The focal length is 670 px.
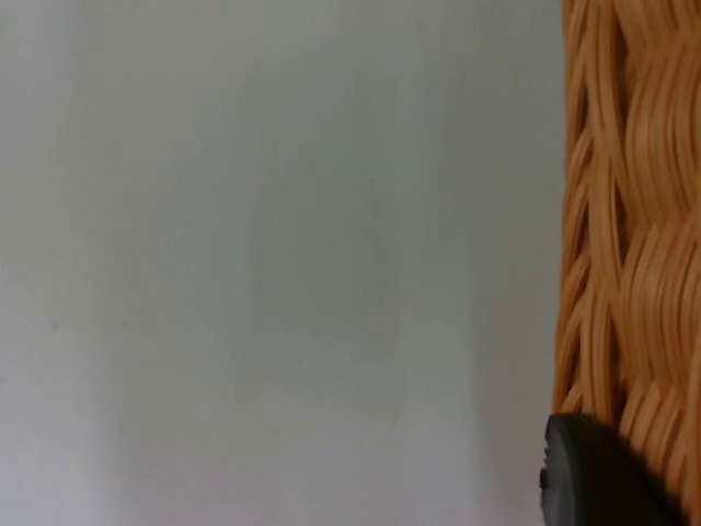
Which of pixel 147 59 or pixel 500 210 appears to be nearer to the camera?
pixel 147 59

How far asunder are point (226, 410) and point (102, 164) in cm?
8.5

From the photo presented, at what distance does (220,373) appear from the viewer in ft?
0.705

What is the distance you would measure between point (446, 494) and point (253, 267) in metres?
0.109

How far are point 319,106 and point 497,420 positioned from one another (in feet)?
0.435

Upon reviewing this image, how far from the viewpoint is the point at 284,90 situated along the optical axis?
0.739ft

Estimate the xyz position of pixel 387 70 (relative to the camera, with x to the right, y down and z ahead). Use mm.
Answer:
(12, -73, 240)

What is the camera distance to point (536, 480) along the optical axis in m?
0.261

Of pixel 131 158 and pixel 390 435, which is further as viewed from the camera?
pixel 390 435

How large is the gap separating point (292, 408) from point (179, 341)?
4.4 cm

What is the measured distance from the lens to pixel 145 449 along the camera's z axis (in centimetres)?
20.6

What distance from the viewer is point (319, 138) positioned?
22.9 cm

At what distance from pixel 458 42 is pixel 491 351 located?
115 millimetres

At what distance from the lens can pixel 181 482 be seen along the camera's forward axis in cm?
21.0

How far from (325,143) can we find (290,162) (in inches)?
0.58

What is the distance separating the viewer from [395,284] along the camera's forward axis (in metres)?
0.239

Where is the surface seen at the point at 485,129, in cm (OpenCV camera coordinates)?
(4.9, -5.5, 25.4)

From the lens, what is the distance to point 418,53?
0.244 metres

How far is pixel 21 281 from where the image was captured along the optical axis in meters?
0.194

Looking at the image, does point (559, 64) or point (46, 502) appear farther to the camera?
point (559, 64)

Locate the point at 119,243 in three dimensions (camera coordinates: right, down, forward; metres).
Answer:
(-0.071, -0.009, 0.204)
